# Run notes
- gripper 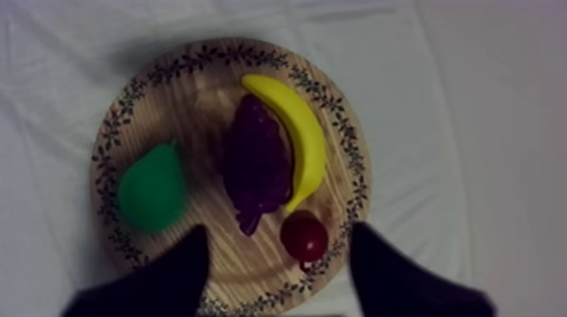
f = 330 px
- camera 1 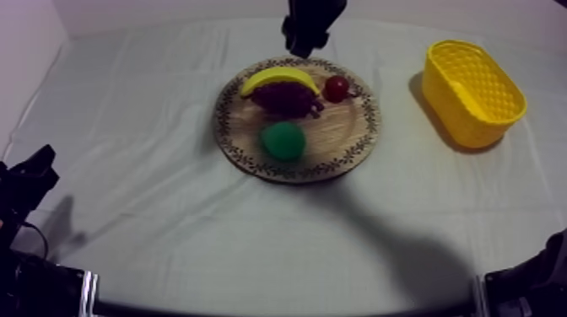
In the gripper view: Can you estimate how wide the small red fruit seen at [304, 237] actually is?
About 1.8 in.

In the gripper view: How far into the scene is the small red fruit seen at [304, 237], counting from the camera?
About 12.8 in.

